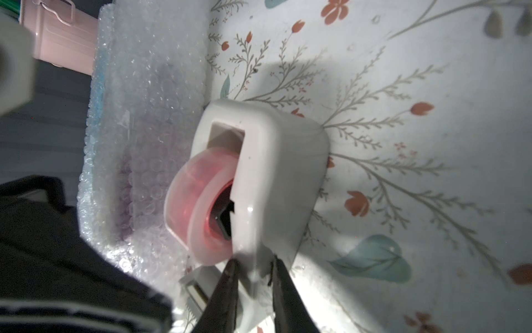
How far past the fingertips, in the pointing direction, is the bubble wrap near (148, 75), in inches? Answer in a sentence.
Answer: Counting only the direction the gripper points, the bubble wrap near (148, 75) is ahead of the jaw tips by 3 inches.
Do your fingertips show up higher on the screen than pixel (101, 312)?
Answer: Yes.
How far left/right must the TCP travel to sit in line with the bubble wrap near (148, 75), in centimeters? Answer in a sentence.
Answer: Lining my fingers up with the bubble wrap near (148, 75) takes a sideways move of 8 centimeters to the left.
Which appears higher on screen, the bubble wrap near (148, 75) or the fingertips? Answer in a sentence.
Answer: In the shot, the bubble wrap near (148, 75) appears higher than the fingertips.
